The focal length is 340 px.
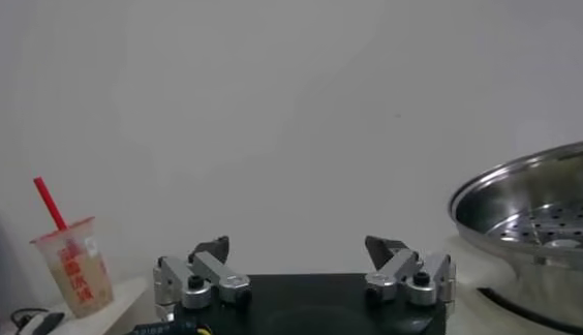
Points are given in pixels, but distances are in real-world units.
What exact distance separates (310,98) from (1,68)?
0.574m

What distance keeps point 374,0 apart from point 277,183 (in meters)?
0.363

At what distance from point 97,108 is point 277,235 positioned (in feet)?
1.348

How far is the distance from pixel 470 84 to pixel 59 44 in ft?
2.439

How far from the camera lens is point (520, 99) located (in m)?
0.607

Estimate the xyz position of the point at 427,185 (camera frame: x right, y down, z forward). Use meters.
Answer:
(0.249, 0.033, 0.630)

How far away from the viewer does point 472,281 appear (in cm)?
30.4

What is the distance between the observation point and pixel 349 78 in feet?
1.977

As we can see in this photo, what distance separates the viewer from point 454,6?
0.584m

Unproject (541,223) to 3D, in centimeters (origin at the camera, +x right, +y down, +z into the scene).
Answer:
(31.8, 7.2, 44.1)

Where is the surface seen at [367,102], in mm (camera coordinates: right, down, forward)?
(135, -115, 609)

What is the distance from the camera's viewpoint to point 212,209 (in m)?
0.639

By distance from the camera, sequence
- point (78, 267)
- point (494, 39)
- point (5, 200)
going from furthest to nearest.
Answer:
point (5, 200) > point (494, 39) > point (78, 267)

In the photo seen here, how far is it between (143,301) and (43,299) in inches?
8.06

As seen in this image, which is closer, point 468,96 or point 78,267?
point 78,267

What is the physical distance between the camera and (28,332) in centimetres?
51.3

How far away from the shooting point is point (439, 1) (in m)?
0.583

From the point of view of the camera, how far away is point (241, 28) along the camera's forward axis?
0.592 metres

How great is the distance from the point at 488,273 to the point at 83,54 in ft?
2.282

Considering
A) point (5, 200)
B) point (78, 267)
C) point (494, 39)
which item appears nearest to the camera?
point (78, 267)

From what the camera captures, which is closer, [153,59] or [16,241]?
[153,59]

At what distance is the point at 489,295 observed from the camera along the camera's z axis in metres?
0.340

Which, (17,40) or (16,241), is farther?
(16,241)
